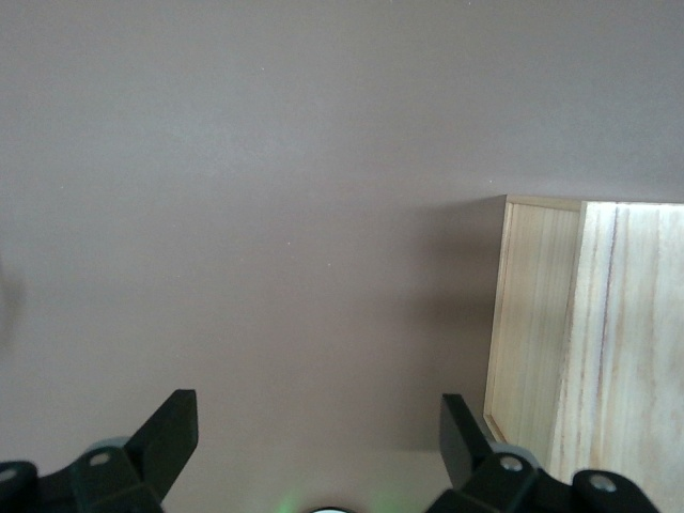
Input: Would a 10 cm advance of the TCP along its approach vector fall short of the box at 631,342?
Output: Yes.
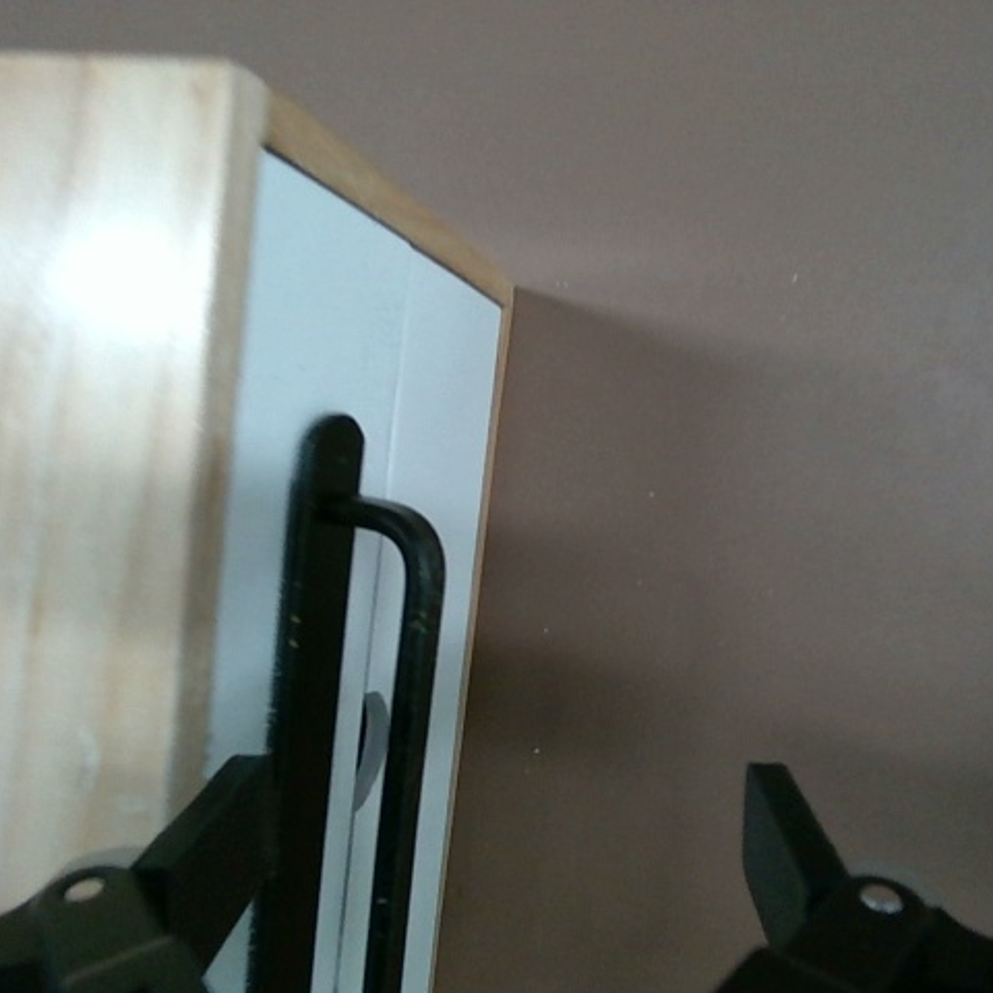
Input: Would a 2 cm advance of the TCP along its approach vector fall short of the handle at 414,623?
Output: Yes.
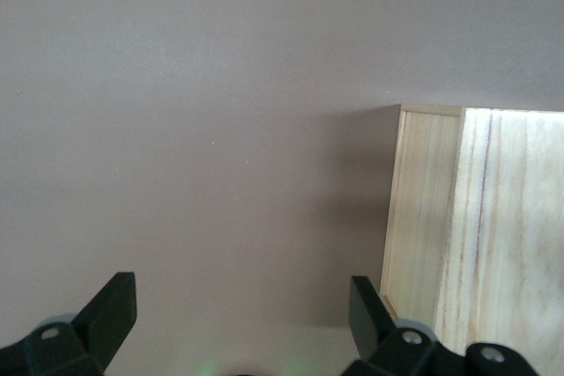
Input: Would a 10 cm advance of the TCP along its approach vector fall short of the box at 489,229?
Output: Yes.
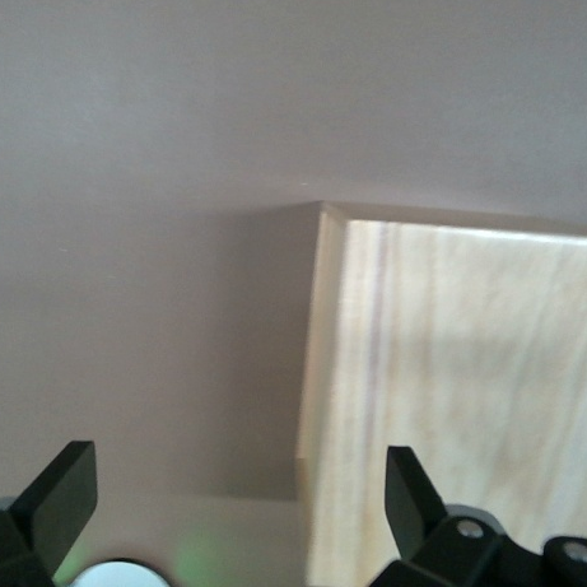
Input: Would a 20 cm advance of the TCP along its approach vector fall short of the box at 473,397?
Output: Yes.
